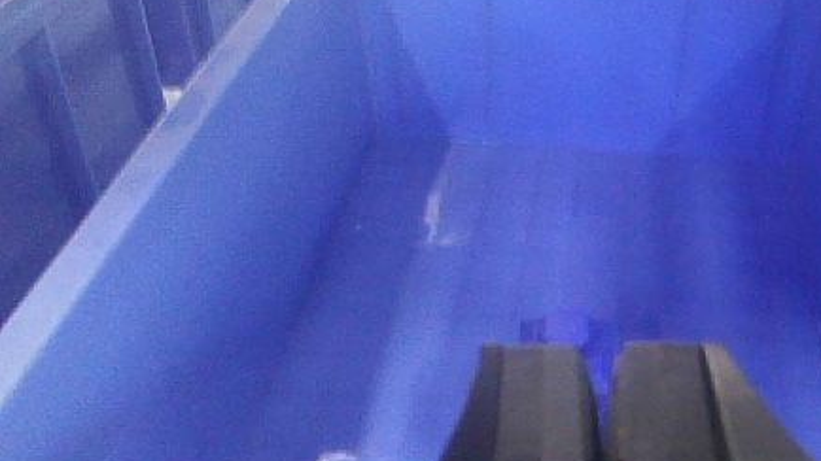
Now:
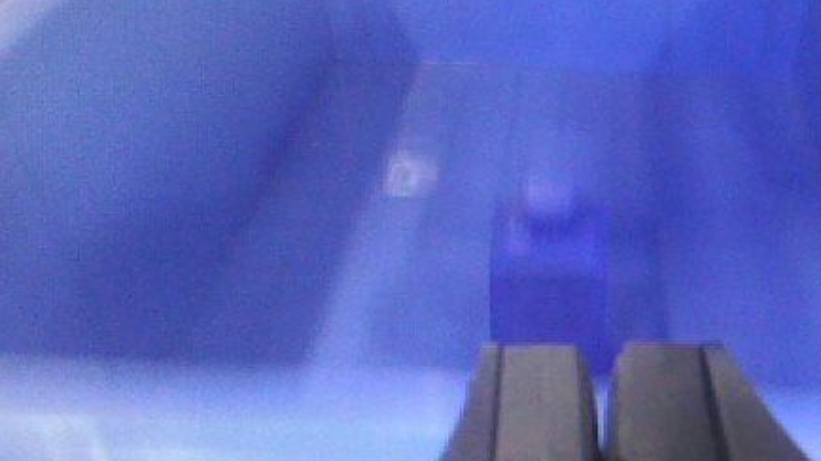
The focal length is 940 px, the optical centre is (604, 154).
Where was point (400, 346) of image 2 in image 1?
[435, 435]
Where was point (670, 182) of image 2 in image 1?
[673, 271]
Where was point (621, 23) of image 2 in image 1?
[633, 111]
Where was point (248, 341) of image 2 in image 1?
[308, 427]
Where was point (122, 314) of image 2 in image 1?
[207, 417]
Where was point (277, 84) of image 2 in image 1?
[327, 178]
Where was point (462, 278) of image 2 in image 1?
hidden
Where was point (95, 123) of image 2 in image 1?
[189, 267]
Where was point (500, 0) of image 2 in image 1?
[524, 90]
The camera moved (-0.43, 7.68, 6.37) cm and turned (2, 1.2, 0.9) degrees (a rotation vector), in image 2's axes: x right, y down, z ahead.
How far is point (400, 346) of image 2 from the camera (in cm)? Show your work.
Match in image 1: (435, 435)
Lens distortion: small
Without the rotation = (435, 435) rotated by (-2, -1.2, -0.9) degrees = (417, 475)
Parallax in y = 475 - 346 = 129 px
Pixels from centre = 475 - 154 = 321 px
Depth = (focal length * move down - pixels from centre * move ahead) / parallax = (940 * 7.68 - 321 * 6.37) / 129 = (7219.2 - 2044.77) / 129 = 5174.43 / 129 = 40.1 cm
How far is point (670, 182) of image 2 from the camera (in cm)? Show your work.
Match in image 1: (673, 271)
Lens distortion: small
Without the rotation = (673, 271) rotated by (-2, -1.2, -0.9) degrees = (656, 303)
Parallax in y = 303 - 182 = 121 px
Pixels from centre = 303 - 154 = 149 px
Depth = (focal length * move down - pixels from centre * move ahead) / parallax = (940 * 7.68 - 149 * 6.37) / 121 = (7219.2 - 949.13) / 121 = 6270.07 / 121 = 51.8 cm
